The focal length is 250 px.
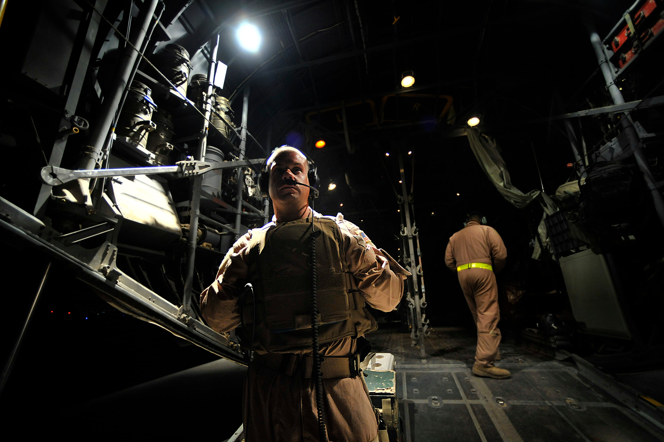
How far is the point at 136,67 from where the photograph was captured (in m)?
3.39

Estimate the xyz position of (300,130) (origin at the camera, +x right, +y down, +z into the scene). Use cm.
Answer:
(-100, -287, 811)

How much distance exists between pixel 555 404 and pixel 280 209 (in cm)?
380

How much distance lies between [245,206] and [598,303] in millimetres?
7157

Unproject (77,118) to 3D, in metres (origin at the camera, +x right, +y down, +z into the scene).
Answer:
(-2.73, -1.09, 2.74)

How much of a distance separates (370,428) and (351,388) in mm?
185

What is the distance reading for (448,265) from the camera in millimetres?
4866

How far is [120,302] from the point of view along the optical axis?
8.71ft

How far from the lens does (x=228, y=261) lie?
1.49 meters

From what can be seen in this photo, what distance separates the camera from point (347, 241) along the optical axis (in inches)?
55.0

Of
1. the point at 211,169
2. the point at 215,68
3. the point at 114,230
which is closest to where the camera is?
the point at 114,230

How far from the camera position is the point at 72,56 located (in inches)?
122

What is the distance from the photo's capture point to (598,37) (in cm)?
478

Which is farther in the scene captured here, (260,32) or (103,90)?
(260,32)

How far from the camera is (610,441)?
2.19m

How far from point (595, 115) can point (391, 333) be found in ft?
23.0

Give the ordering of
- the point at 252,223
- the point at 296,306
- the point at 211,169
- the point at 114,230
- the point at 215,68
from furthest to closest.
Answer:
the point at 252,223 → the point at 215,68 → the point at 211,169 → the point at 114,230 → the point at 296,306

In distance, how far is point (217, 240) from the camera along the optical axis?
5186 millimetres

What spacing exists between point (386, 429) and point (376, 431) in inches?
27.0

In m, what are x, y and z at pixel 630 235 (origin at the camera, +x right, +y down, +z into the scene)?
(4.79, 0.23, 4.06)

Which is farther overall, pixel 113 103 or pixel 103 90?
pixel 103 90

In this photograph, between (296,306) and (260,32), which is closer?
(296,306)

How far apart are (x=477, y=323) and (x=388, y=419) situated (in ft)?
9.40
